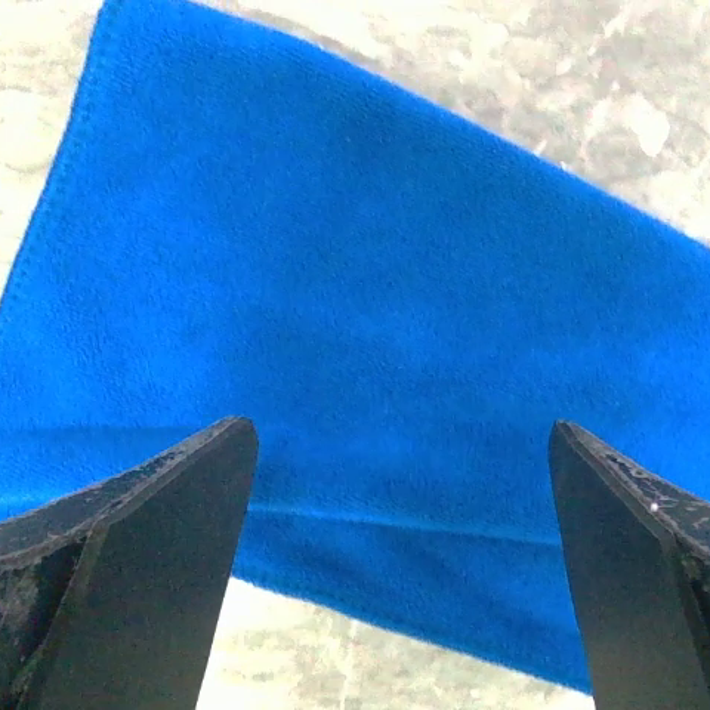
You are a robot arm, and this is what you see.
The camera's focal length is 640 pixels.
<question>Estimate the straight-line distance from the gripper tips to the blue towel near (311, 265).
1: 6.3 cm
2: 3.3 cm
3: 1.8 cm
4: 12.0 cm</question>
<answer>1</answer>
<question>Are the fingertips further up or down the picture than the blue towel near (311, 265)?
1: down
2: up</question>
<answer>1</answer>
